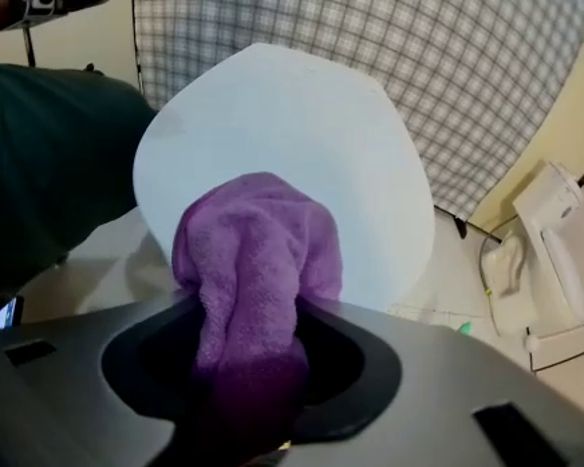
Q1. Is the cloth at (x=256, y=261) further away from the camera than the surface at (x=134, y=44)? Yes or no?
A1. No.

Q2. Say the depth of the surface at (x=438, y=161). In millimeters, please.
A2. 822mm.

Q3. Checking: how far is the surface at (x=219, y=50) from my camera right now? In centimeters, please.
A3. 54.7cm.

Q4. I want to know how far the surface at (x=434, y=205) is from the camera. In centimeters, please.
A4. 104.9cm.

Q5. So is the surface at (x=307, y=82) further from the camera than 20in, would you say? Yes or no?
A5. No.

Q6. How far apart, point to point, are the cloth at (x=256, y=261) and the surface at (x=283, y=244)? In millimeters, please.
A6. 16mm.

